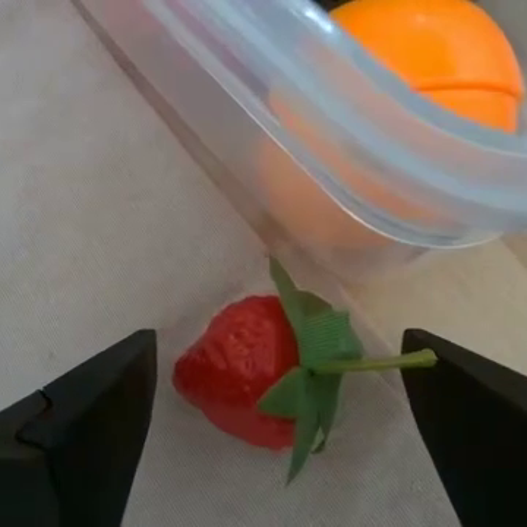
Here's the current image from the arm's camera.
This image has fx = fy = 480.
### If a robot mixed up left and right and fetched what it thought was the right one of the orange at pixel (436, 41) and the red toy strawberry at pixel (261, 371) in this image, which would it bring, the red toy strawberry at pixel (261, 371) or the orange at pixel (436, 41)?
the red toy strawberry

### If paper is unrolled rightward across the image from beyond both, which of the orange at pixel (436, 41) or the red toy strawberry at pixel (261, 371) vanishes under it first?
the red toy strawberry

